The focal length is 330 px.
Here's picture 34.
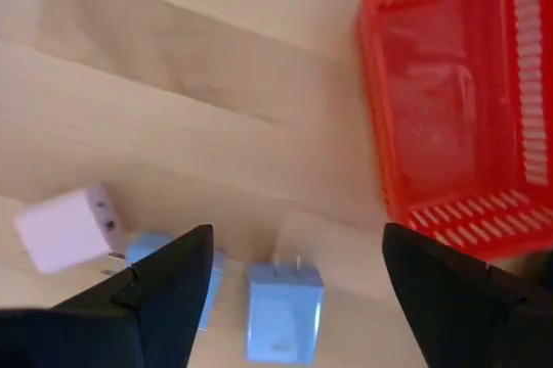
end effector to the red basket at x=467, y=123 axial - 0.110 m
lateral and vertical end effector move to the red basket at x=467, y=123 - right by 0.111 m and up by 0.018 m
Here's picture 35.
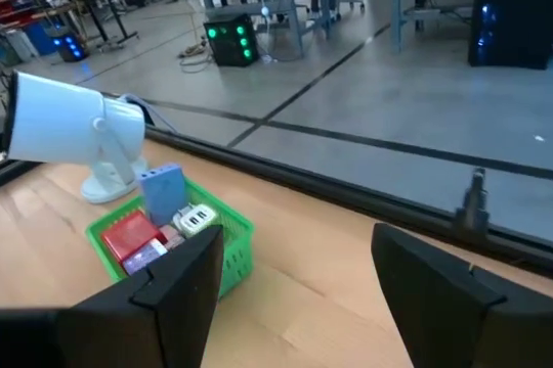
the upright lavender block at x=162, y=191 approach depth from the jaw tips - 0.223 m
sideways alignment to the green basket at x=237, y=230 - left by 0.041 m
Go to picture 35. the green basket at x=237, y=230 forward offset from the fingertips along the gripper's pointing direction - 0.164 m
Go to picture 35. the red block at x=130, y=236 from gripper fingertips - 0.247 m
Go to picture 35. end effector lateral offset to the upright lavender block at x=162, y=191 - left by 0.123 m
